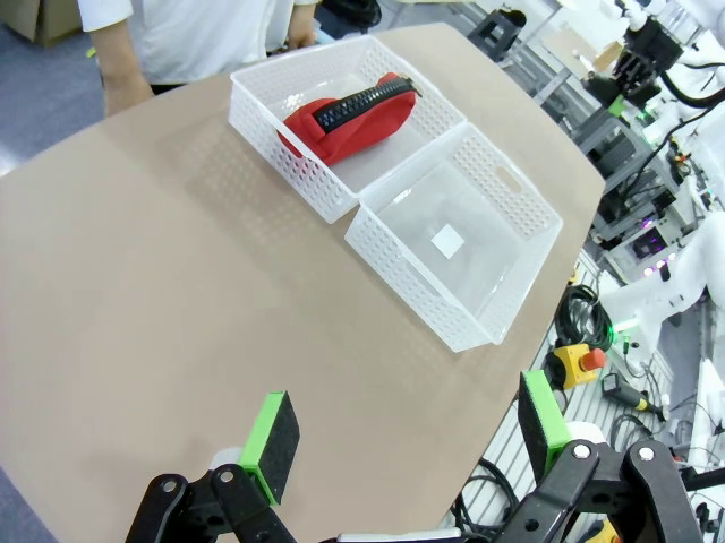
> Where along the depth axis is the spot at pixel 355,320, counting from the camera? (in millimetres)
441 mm
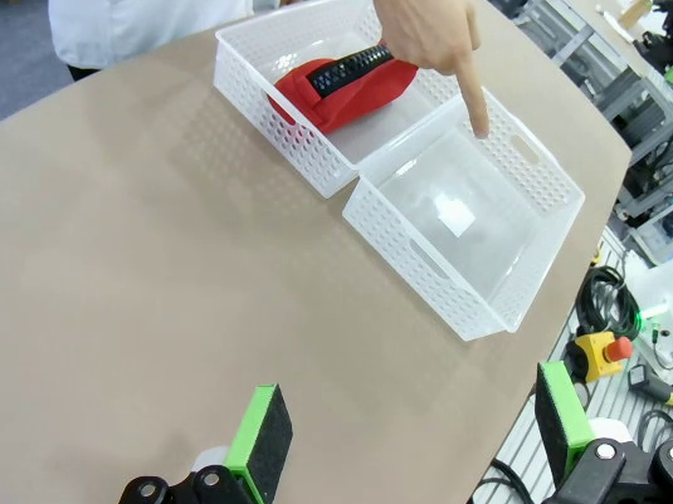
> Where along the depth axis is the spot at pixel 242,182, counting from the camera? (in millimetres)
454 mm
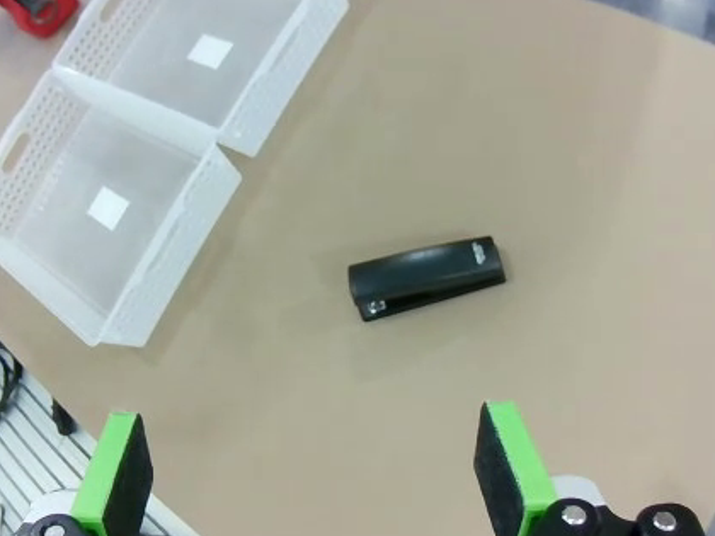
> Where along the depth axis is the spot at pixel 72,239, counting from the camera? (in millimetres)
634 mm
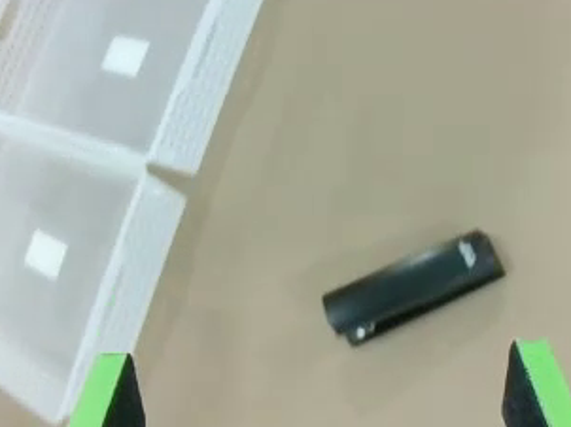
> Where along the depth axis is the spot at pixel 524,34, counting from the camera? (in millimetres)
475 mm
